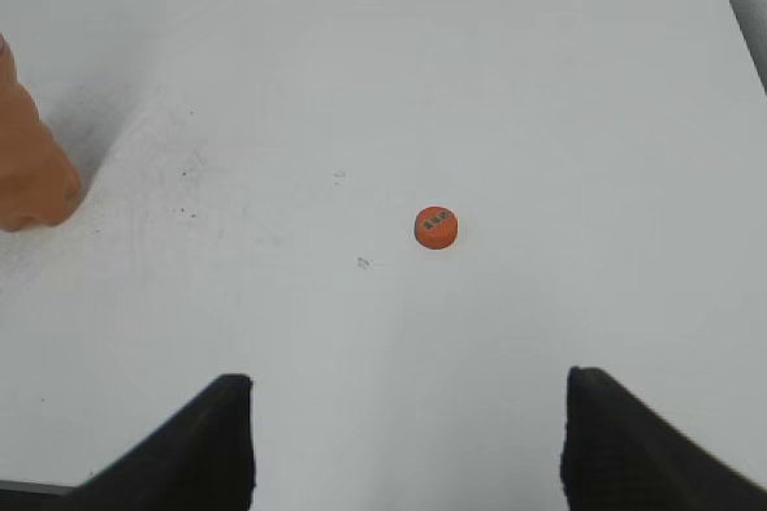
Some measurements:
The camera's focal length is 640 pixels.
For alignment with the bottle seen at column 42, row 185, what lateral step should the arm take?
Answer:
9.0 inches to the left.
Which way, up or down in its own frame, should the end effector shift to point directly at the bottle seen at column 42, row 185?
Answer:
Down.
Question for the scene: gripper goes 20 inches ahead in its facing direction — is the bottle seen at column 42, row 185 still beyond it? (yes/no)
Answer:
No.
